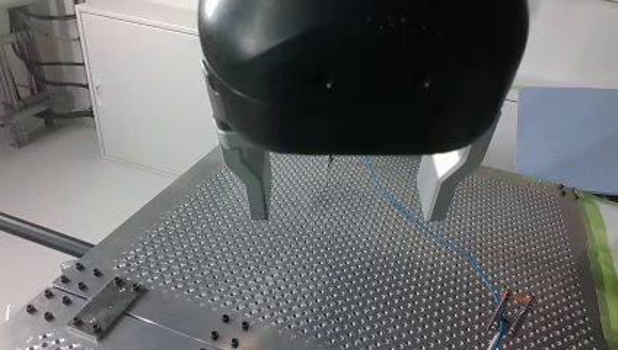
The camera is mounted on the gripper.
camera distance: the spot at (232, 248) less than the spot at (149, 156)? Yes.
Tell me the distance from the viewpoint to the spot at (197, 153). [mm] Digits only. 1977
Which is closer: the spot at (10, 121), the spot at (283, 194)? spot at (283, 194)
